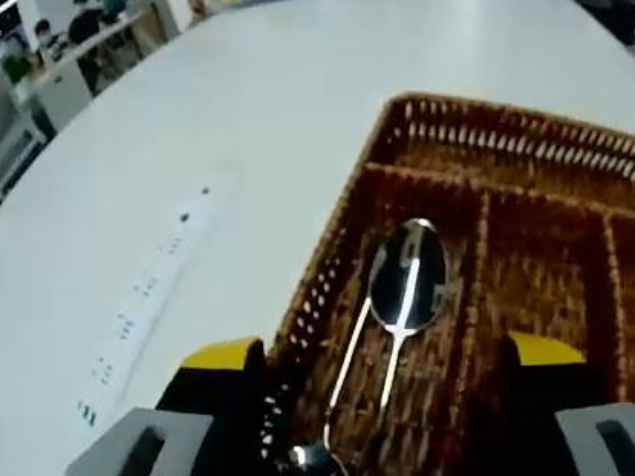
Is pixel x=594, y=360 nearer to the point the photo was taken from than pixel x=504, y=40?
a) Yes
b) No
a)

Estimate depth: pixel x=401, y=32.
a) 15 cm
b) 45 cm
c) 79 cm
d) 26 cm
b)

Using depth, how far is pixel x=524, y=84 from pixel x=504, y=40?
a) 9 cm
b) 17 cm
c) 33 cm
b)

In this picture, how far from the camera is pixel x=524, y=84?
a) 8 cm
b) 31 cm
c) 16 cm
b)

